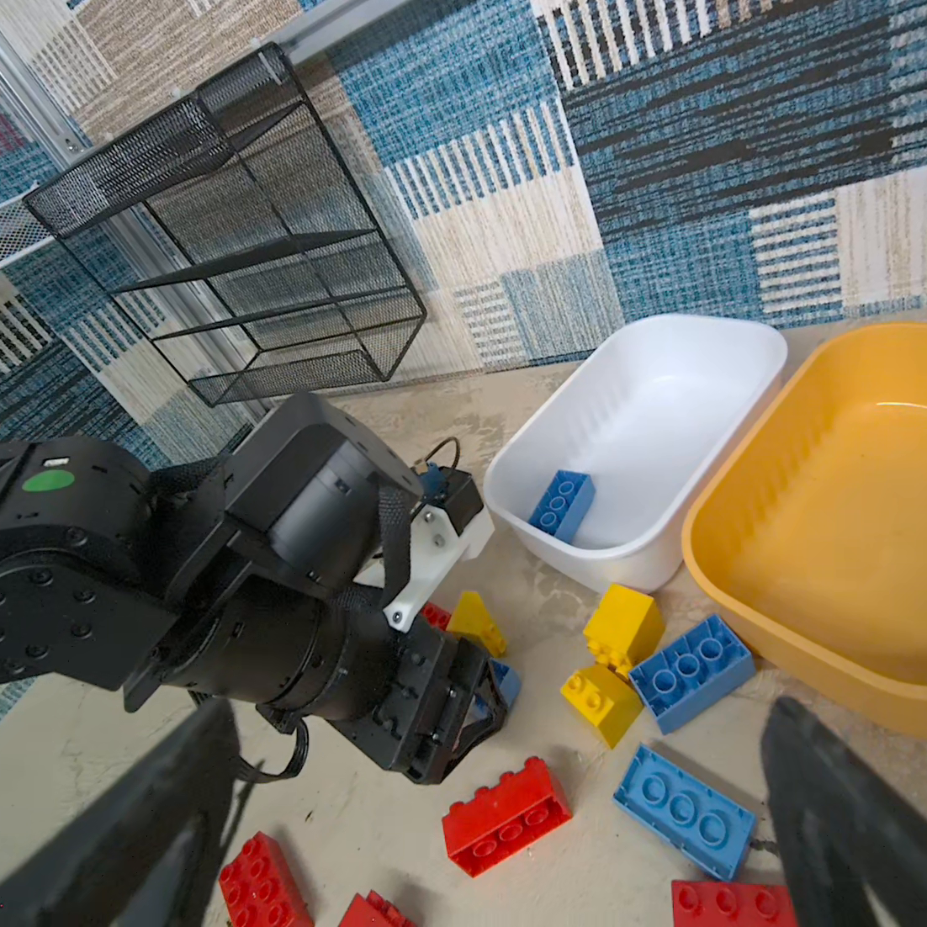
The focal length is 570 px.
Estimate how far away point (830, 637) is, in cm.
32.5
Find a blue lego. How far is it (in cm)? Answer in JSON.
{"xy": [681, 809], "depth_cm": 29.1}
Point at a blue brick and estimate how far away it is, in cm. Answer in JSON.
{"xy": [564, 504], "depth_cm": 45.0}
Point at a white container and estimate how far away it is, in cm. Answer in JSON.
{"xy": [642, 420], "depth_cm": 52.6}
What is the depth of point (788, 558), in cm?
37.0
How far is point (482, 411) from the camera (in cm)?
65.3
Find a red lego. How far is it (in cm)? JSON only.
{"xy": [490, 827], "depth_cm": 29.8}
